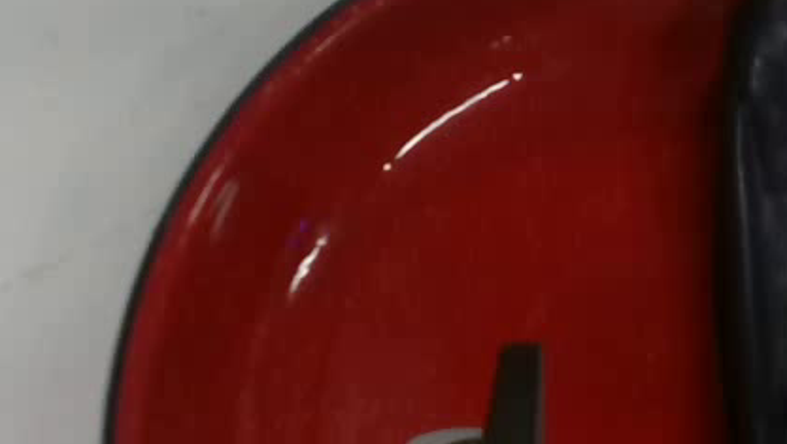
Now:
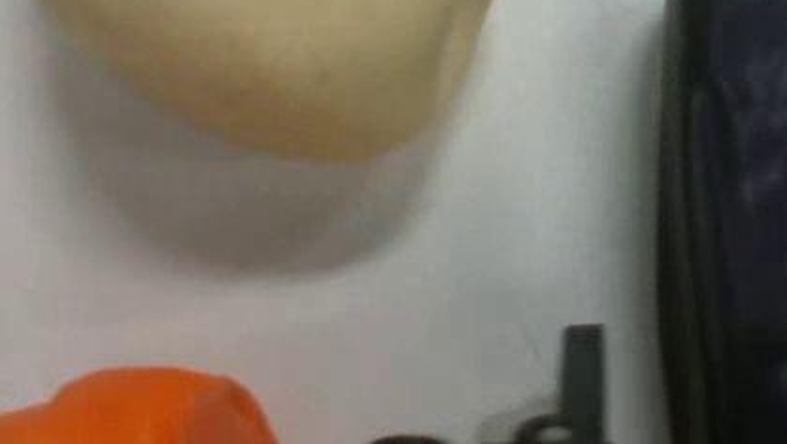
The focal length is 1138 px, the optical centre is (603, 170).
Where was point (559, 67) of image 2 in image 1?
out of view
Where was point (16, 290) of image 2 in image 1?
out of view
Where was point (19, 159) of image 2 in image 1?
out of view
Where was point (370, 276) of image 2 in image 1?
out of view
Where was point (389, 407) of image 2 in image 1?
out of view
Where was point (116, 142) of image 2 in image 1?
out of view
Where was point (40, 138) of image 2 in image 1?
out of view
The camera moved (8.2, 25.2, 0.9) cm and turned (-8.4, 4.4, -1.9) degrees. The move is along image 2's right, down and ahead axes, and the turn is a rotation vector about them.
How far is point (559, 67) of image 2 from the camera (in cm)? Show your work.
Same point in image 1: out of view, so can't triangulate
Estimated depth ≈ 23.6 cm
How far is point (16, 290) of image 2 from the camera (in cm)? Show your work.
Same point in image 1: out of view, so can't triangulate
Estimated depth ≈ 22.5 cm
